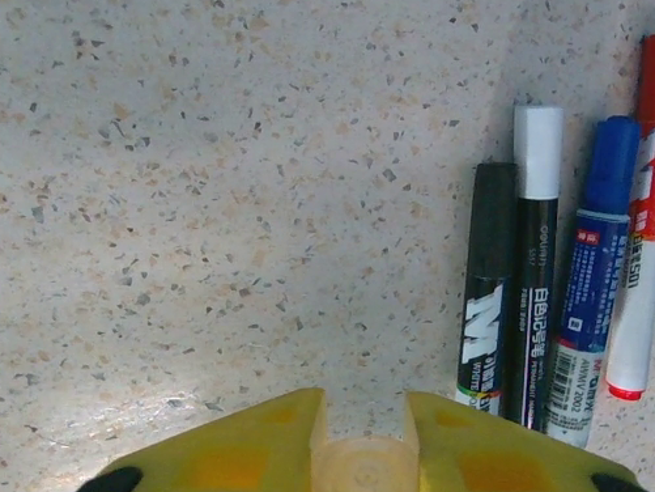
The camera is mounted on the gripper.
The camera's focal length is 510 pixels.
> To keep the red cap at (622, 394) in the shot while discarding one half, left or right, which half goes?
left
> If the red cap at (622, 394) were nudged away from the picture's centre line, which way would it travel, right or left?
right
